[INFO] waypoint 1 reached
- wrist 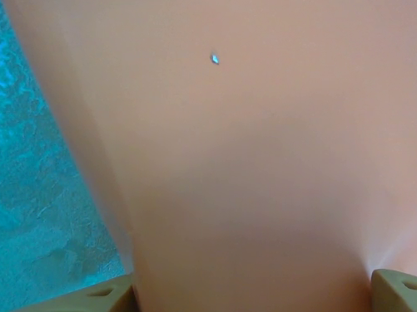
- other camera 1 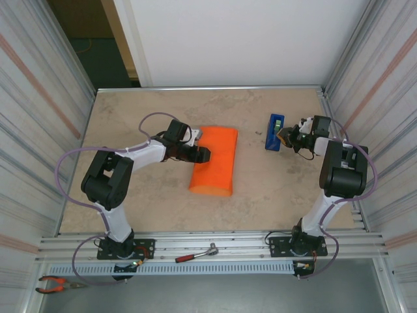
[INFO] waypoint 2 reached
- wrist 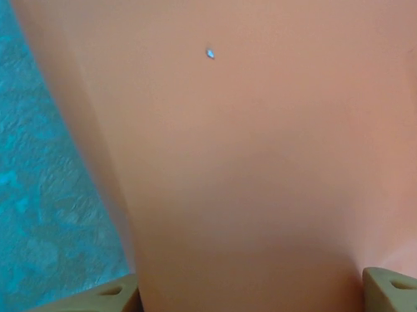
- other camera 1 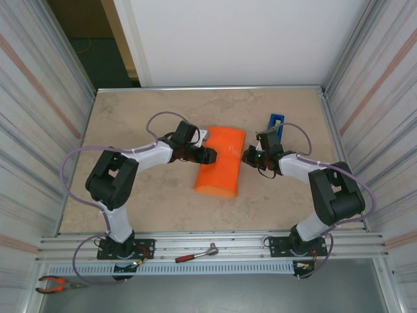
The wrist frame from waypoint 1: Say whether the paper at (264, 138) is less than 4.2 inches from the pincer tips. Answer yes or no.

Yes

